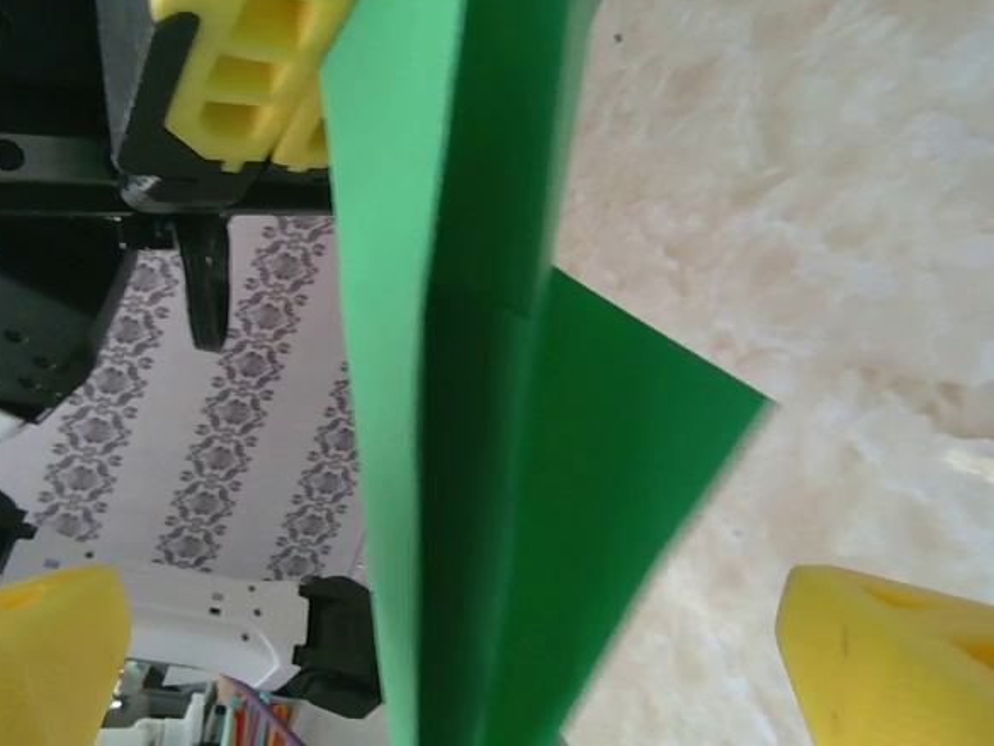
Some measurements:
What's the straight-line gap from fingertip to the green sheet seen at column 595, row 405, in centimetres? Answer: 3.3
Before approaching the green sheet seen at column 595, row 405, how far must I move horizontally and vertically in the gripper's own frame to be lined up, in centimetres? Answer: 1.9 right, then 2.6 up
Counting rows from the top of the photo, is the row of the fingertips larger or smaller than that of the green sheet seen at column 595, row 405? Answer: larger
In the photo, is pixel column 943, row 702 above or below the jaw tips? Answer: below
